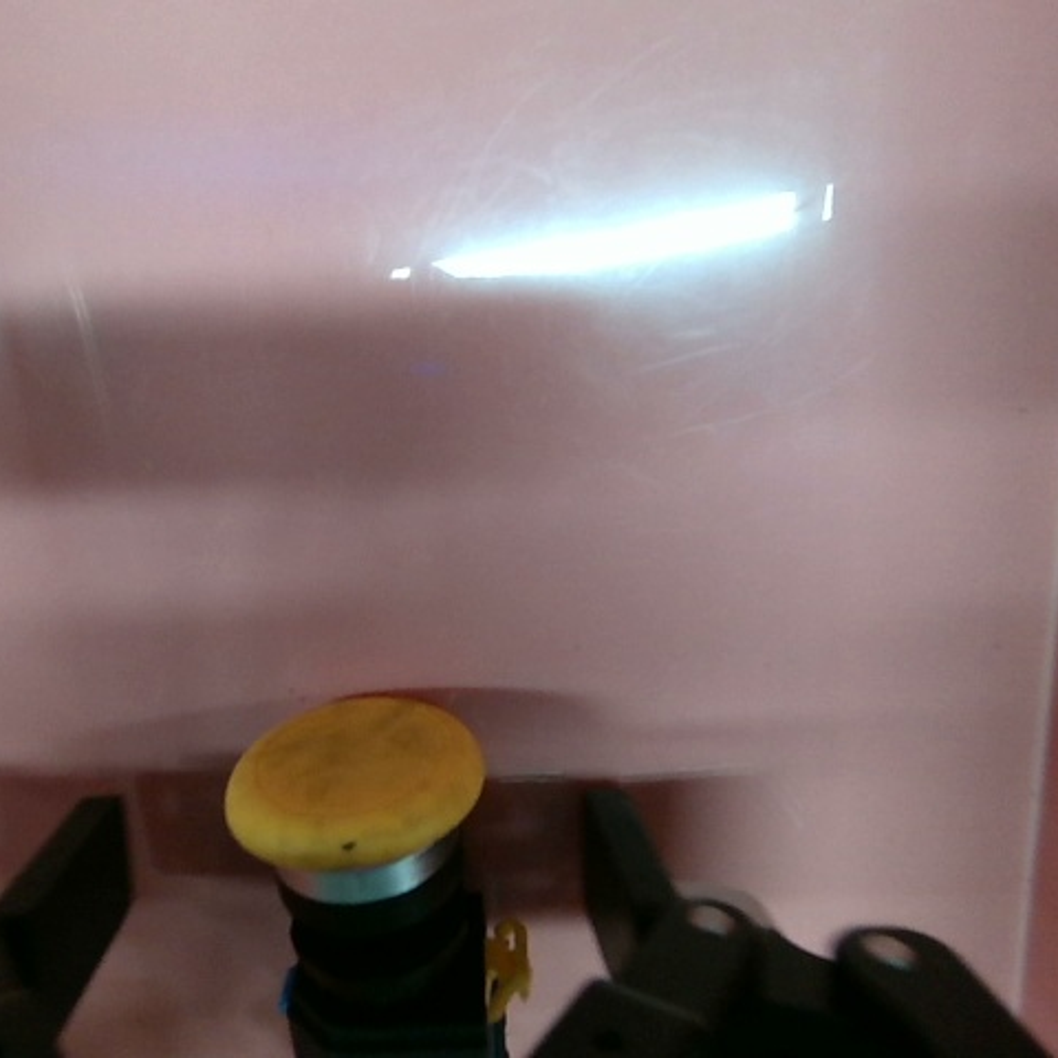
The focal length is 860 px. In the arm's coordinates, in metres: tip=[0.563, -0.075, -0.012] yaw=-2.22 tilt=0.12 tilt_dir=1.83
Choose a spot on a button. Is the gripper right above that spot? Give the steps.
Button: at (360, 849)
Spot straight below the gripper: (358, 843)
Offset right in the image ≈ 0.007 m
Offset up in the image ≈ 0.027 m
Image right, in the arm's axes = (cos(yaw), sin(yaw)) = (cos(-2.22), sin(-2.22)) = (-0.605, -0.797)
Image up, in the arm's axes = (-sin(yaw), cos(yaw)) = (0.797, -0.605)
Move = offset right × image right + offset up × image up = 0.007 × (-0.605, -0.797) + 0.027 × (0.797, -0.605) = (0.017, -0.022) m
Target = tip + move = (0.563, -0.075) + (0.017, -0.022) = (0.580, -0.097) m
Length of the move = √(0.017² + (-0.022)²) = 0.028 m
Lined up (within 0.02 m)? 0.028 ≥ 0.02, so no
